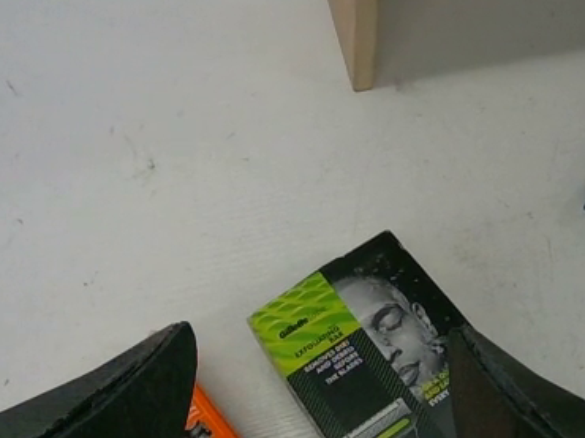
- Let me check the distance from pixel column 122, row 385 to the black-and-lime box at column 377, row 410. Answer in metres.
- 0.221 metres
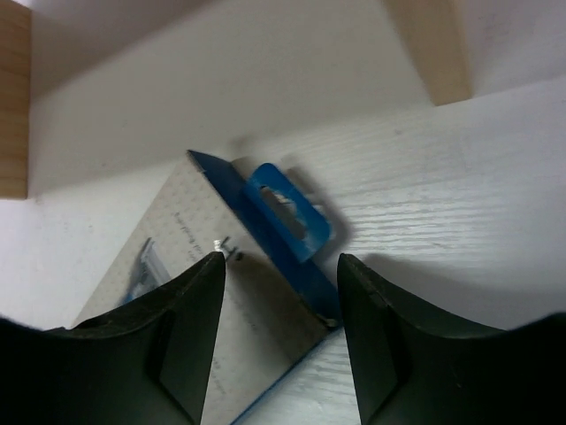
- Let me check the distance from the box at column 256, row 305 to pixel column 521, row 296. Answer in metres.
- 0.102 metres
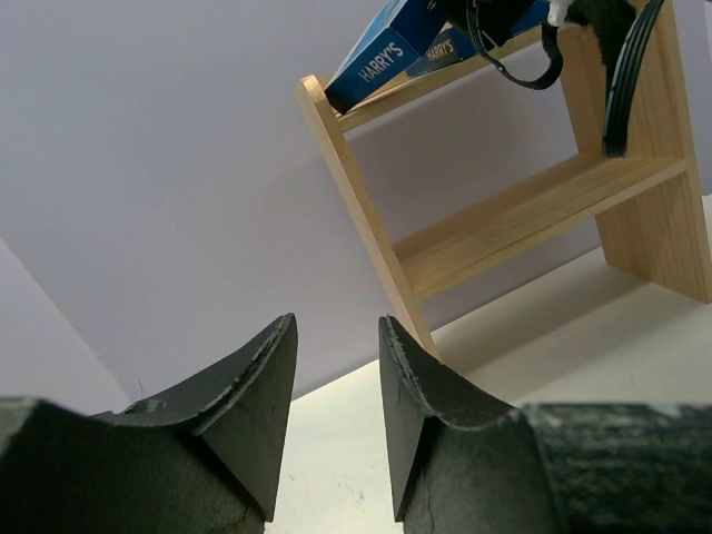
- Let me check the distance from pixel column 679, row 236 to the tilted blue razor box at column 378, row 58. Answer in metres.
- 0.496 metres
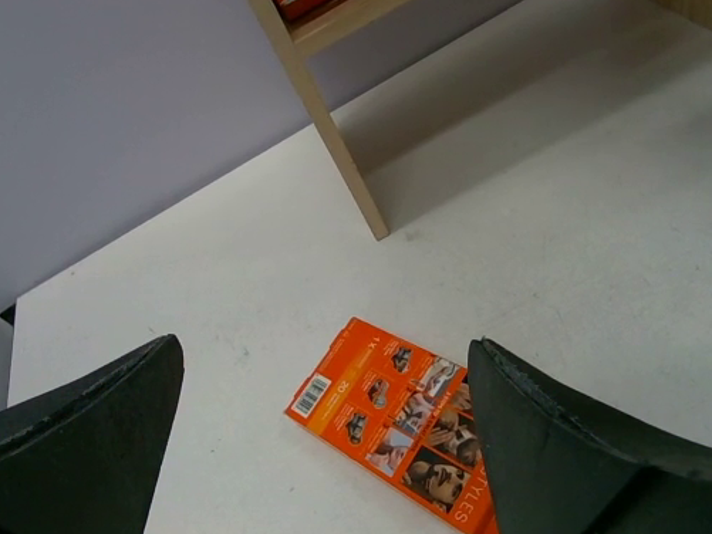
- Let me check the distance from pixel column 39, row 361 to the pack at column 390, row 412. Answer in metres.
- 0.452 metres
